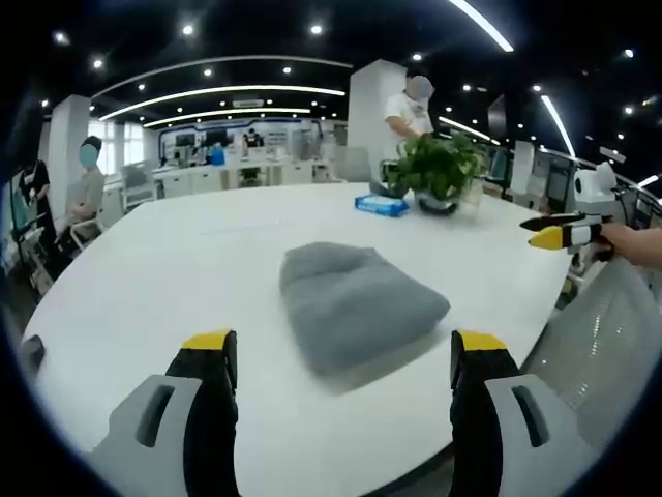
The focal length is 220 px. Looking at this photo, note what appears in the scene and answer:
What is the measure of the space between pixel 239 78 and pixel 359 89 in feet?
8.743

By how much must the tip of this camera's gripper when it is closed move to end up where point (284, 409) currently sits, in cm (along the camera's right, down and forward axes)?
(-4.6, 9.7, 2.5)

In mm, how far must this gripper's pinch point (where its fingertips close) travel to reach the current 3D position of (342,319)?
102

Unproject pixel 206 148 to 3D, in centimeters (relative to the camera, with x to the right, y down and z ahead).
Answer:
(-324.7, -230.4, 428.3)

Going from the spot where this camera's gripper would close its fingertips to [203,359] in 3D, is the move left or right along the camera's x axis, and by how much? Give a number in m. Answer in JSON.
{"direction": "left", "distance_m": 0.055}

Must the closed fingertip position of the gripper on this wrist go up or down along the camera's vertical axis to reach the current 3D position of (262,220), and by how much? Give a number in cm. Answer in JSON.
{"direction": "up", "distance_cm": 11.7}

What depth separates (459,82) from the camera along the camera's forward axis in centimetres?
334.2

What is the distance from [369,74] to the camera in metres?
3.264

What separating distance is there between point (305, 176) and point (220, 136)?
3.502 metres

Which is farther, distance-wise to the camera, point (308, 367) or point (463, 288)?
point (463, 288)

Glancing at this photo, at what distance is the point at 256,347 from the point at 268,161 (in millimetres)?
3166

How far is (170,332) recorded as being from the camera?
0.660 ft

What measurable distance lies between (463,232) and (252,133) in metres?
5.852

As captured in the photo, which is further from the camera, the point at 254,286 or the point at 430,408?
the point at 254,286

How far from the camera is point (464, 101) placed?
3753 millimetres

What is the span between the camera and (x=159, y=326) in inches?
8.07

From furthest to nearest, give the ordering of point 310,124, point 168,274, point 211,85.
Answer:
point 310,124, point 211,85, point 168,274

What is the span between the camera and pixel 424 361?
0.671 feet

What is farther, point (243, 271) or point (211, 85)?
point (211, 85)

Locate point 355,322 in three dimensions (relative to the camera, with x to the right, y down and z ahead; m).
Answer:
(0.016, 0.083, 0.219)

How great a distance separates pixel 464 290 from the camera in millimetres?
329

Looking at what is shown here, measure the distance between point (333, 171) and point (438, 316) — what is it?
281.6cm

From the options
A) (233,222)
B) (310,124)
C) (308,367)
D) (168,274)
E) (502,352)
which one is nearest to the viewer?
(502,352)

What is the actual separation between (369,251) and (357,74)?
4.769 meters

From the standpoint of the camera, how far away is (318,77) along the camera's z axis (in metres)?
4.012

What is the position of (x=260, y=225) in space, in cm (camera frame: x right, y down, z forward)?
(-21.5, -4.9, 56.8)

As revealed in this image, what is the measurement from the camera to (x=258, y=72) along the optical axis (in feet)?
11.276
